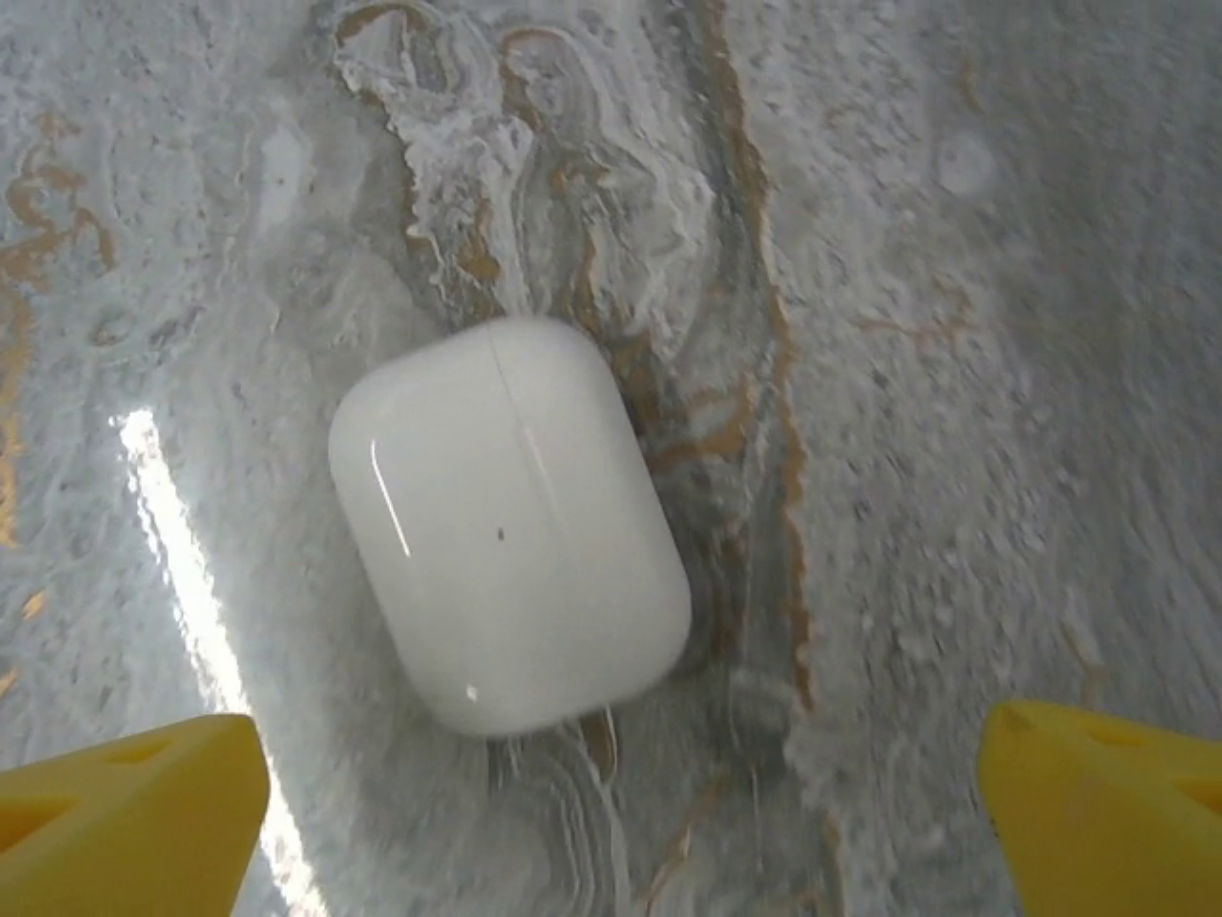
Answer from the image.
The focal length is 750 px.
Before I do anything, I need to know how wide the closed white charging case is. -> 44 millimetres.
From this vantage point, how far off is the closed white charging case? -> 105 millimetres.
